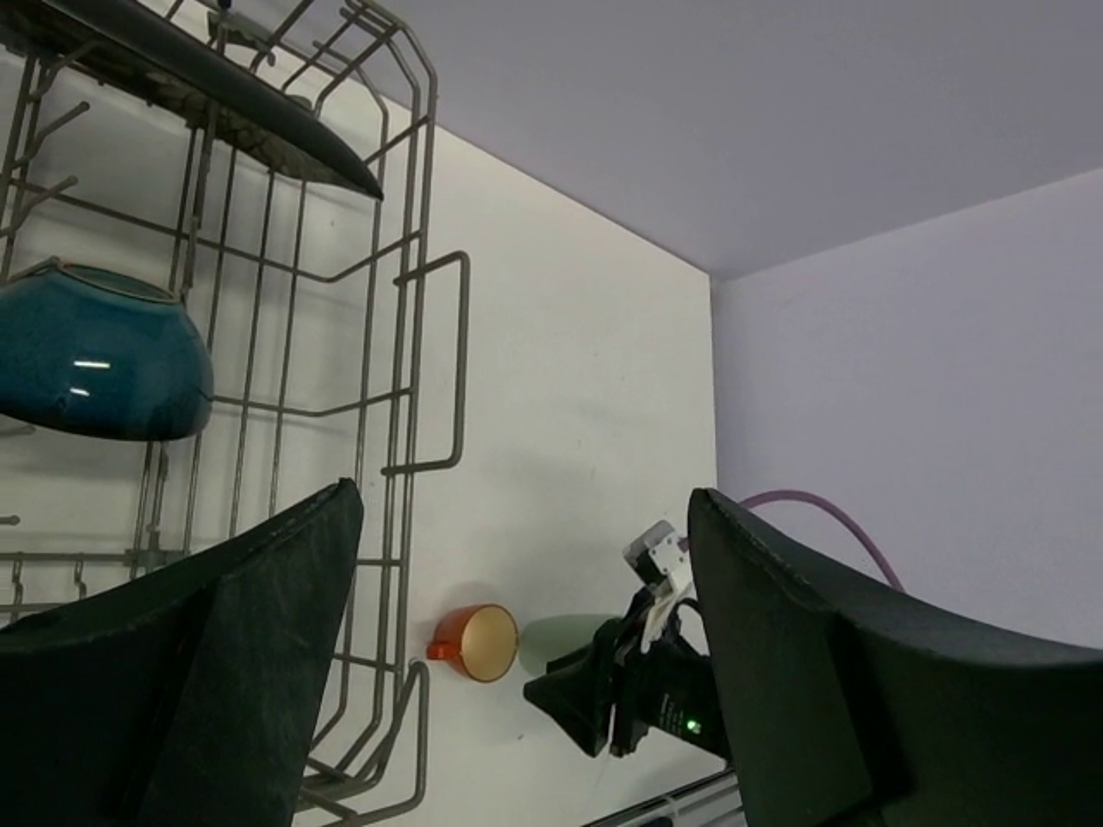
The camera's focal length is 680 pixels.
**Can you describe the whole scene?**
A metal wire dish rack stands on a white surface at the left, holding a blue bowl and a dark dish. Further along are an orange cup with a handle, a pale green object and a black robotic gripper with a small green light. Two large dark gripper fingers fill the lower corners, and plain pale walls are at the right.

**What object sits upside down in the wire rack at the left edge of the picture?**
A glazed bowl

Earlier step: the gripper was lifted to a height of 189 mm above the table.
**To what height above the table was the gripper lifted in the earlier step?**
189 mm

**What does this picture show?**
A gripper's two dark fingers frame a white surface with a wire dish rack holding dishes, a small cup, and another robotic gripper.

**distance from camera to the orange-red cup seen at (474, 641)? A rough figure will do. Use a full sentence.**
The camera is separated from the orange-red cup seen at (474, 641) by 0.57 m.

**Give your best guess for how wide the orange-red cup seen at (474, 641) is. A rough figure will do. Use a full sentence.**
Edge to edge, the orange-red cup seen at (474, 641) spans 0.07 m.

